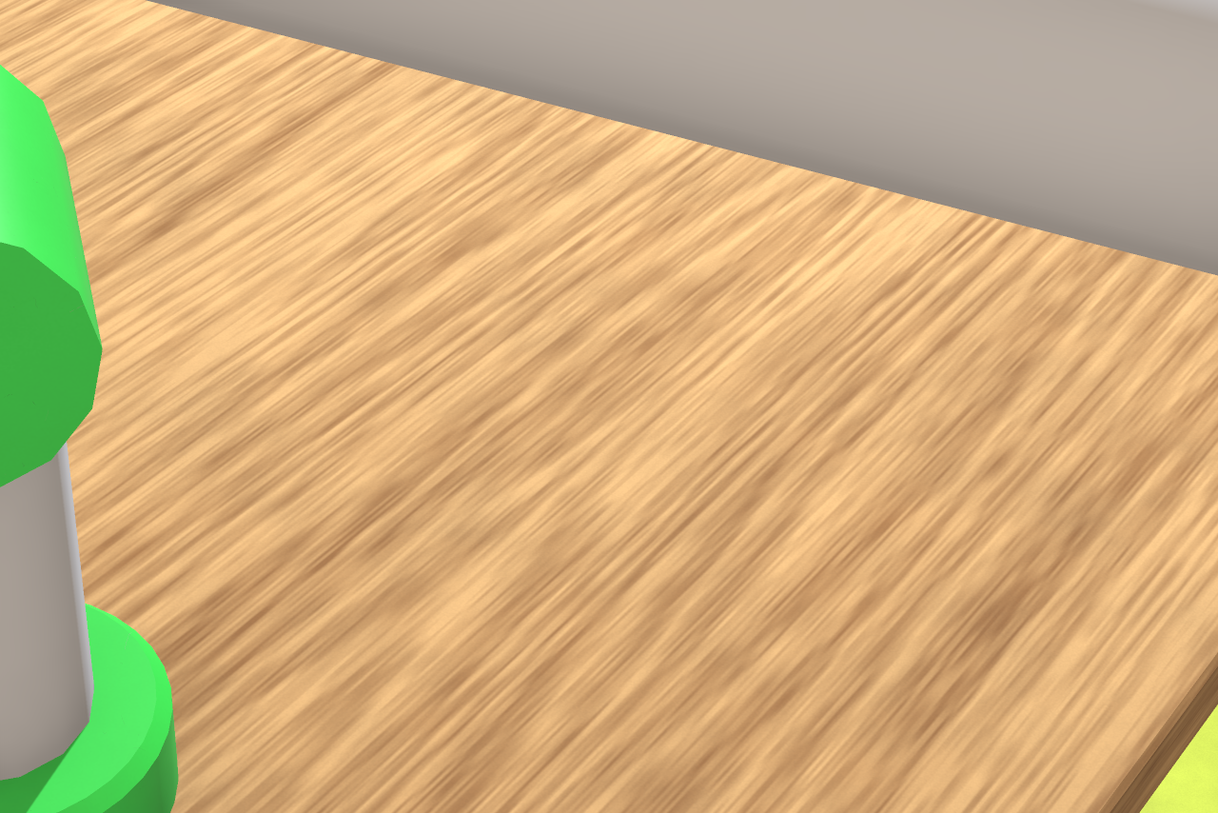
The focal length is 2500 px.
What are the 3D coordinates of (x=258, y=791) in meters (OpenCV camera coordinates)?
(-0.097, 0.107, 0.693)

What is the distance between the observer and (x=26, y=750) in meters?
0.643

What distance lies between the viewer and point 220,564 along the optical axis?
76.6 cm

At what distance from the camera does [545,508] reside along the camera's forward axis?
79.3 centimetres

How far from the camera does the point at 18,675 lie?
2.057ft

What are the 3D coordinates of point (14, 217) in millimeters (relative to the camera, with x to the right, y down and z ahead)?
(-129, -41, 543)

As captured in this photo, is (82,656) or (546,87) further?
(82,656)

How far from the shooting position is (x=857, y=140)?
0.450 m

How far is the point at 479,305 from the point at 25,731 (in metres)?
0.286

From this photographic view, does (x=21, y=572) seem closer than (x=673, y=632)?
Yes

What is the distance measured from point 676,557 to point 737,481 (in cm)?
4.3

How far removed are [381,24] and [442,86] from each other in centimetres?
54.0

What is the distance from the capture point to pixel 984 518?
0.799 metres

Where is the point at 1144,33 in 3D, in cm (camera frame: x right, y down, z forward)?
(9.3, -6.5, 43.5)

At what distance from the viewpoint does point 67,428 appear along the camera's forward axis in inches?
22.32

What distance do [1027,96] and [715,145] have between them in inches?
2.40

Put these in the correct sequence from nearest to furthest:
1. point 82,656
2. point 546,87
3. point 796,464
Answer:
point 546,87
point 82,656
point 796,464

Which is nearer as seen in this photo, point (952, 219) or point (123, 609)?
point (123, 609)

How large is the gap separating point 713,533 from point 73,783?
23.0cm

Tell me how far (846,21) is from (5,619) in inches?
11.20

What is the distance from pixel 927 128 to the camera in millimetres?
444

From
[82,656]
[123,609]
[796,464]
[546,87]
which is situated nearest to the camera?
[546,87]

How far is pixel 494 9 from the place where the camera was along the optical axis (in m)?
0.448
